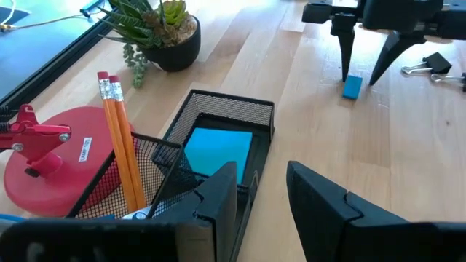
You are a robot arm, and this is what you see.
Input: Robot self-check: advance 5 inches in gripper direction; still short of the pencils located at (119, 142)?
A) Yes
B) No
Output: B
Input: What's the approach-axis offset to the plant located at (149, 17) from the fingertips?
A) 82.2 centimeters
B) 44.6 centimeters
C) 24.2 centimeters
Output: C
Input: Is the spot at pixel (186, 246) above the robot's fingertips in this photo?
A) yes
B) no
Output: B
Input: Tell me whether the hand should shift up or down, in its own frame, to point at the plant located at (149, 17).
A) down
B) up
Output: B
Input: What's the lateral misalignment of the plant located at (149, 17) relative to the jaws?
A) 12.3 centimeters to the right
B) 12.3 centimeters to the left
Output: B
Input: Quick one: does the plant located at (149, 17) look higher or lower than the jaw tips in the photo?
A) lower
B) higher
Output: B
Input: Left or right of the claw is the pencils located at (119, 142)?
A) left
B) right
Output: A
